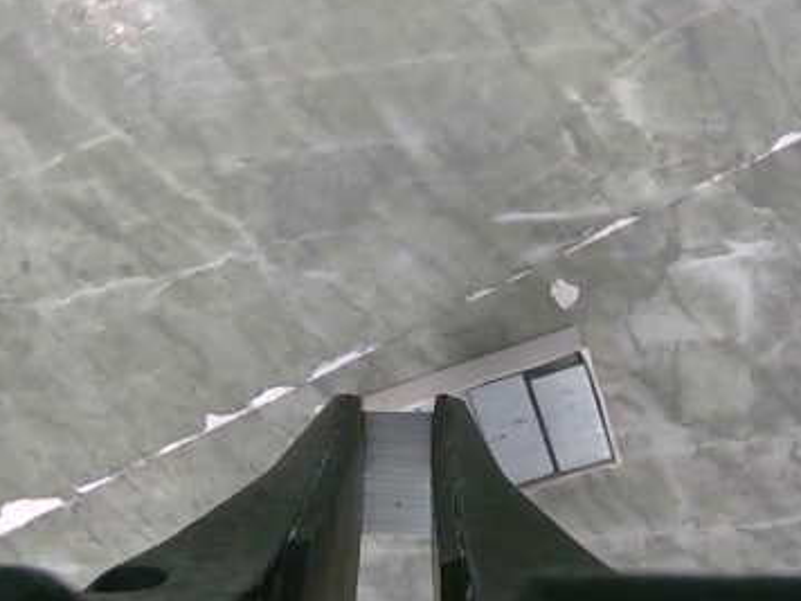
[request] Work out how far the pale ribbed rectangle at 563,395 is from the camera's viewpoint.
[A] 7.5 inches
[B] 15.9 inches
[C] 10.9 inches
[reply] A
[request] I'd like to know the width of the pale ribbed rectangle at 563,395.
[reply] 0.5 inches.
